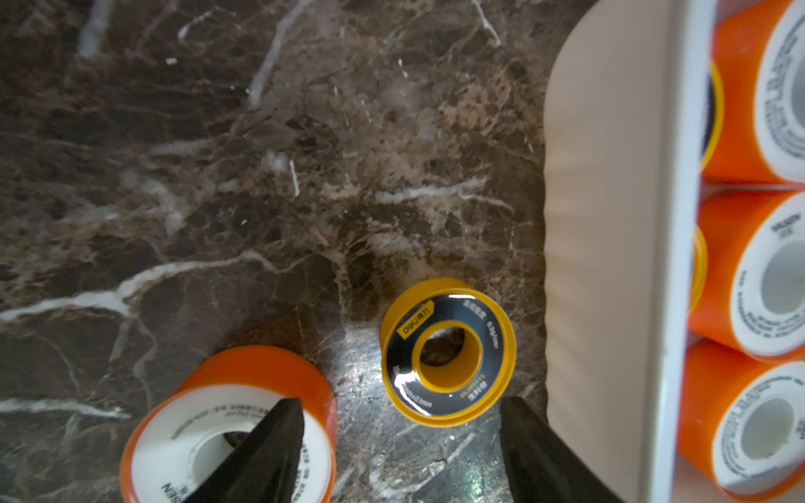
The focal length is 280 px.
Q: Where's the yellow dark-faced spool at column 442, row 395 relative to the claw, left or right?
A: right
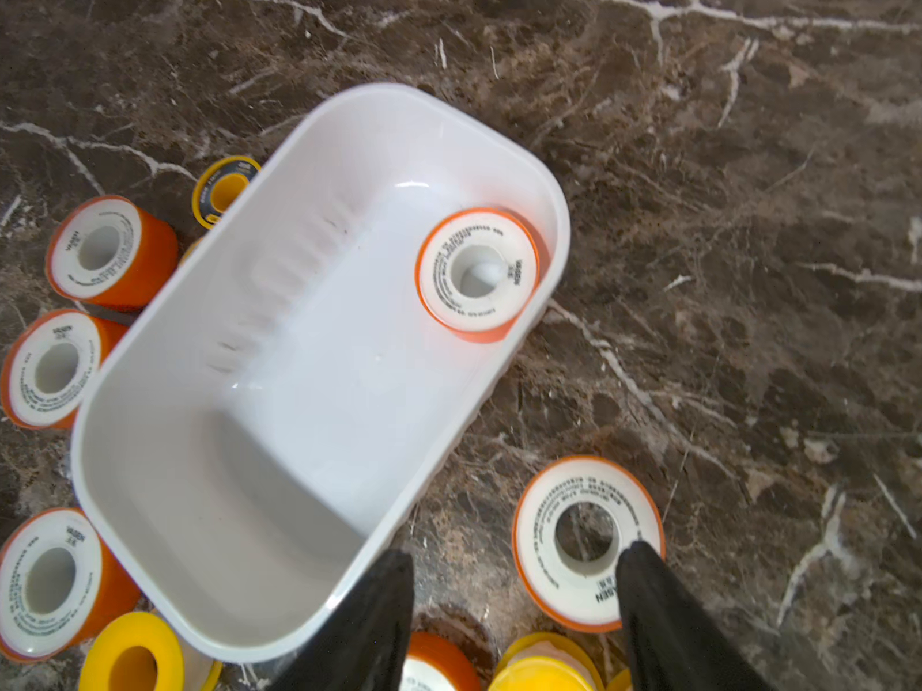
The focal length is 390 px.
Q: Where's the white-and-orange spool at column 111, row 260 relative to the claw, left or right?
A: left
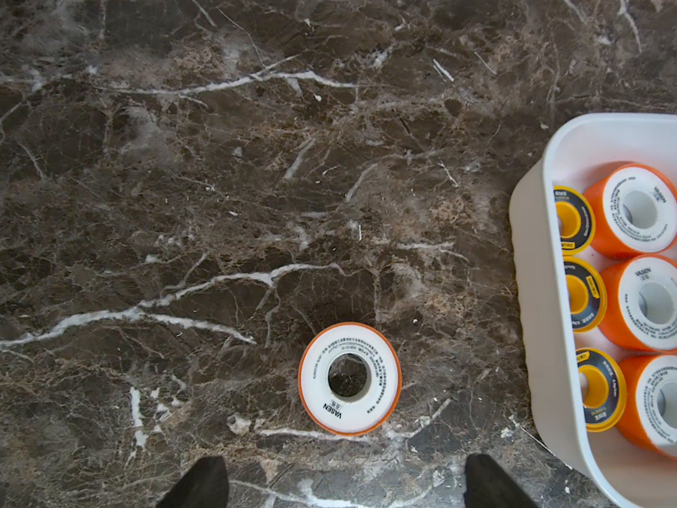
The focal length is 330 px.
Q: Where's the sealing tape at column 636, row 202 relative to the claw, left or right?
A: right
